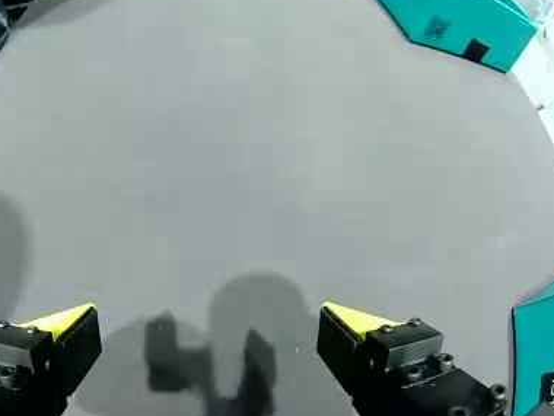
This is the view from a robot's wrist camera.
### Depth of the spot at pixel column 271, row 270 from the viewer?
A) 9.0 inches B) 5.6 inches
A) 9.0 inches

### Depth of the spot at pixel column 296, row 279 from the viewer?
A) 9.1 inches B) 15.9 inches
A) 9.1 inches

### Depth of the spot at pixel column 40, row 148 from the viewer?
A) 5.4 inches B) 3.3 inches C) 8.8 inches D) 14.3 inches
C) 8.8 inches

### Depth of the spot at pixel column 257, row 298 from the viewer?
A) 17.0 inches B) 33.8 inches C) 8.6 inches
C) 8.6 inches

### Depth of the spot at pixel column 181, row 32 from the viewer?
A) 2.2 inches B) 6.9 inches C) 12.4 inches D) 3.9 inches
C) 12.4 inches

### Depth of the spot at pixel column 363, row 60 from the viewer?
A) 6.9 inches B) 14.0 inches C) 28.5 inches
B) 14.0 inches

